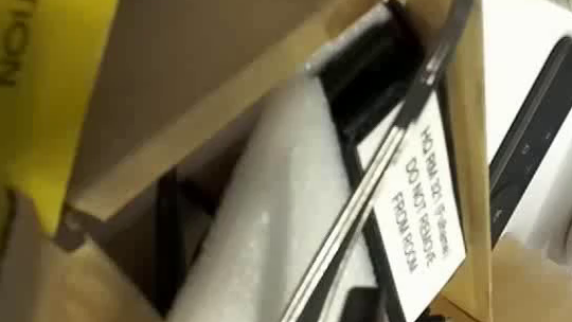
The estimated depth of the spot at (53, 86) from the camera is 5.6 in.
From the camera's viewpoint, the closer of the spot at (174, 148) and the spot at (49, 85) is the spot at (49, 85).
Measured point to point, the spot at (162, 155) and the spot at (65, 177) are 0.8 in apart.
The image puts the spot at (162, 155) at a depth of 6.4 in.
